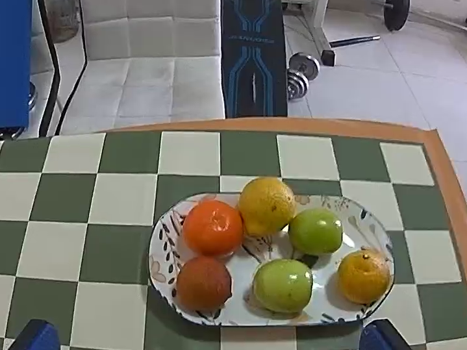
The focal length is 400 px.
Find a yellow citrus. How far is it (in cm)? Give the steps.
Location: (267, 206)
Edges: (256, 178), (277, 232)
Span in pixels = √((277 − 256)² + (232 − 178)²) = 58 px
Real span ≈ 6.2 cm
Depth = focal length × real span / span in pixels = 400 × 6.2 / 58 = 42.8 cm
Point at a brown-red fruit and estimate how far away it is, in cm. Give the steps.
Location: (203, 284)
Edges: (203, 256), (203, 313)
Span in pixels = 313 − 256 = 57 px
Real span ≈ 5.7 cm
Depth = focal length × real span / span in pixels = 400 × 5.7 / 57 = 40.0 cm
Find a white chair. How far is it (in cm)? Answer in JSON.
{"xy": [150, 29], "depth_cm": 104.7}
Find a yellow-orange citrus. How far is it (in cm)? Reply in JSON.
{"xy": [364, 276], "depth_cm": 37.9}
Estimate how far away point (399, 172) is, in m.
0.53
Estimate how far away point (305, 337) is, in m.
0.41
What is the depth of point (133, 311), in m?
0.42
